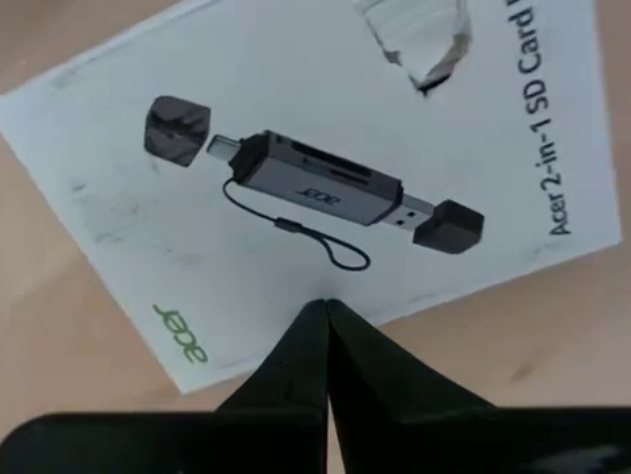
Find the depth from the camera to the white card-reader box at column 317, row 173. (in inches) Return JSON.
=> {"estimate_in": 3.8}
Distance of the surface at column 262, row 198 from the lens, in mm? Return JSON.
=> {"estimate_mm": 98}
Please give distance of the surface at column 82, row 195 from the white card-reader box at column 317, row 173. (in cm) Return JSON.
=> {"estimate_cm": 5.5}
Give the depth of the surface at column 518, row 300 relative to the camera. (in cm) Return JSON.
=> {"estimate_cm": 10.5}
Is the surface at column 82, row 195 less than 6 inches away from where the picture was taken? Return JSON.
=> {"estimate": true}
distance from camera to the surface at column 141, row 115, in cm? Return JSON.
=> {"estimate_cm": 8.8}
